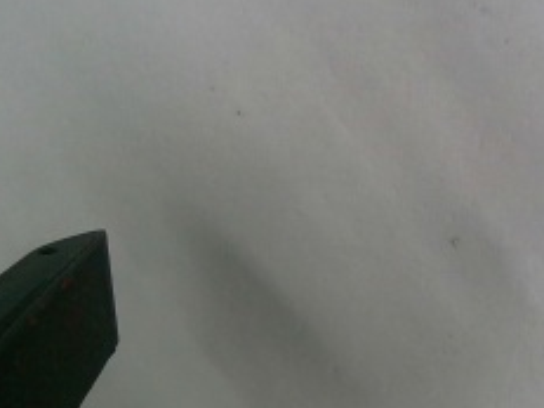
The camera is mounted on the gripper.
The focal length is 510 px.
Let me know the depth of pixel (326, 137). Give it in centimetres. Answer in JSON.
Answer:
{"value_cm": 11.9}
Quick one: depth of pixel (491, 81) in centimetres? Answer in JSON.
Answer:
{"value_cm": 11.6}
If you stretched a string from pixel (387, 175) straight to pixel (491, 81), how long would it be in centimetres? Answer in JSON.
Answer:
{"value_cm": 3.2}
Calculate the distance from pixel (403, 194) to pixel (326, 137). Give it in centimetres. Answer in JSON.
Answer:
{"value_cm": 2.2}
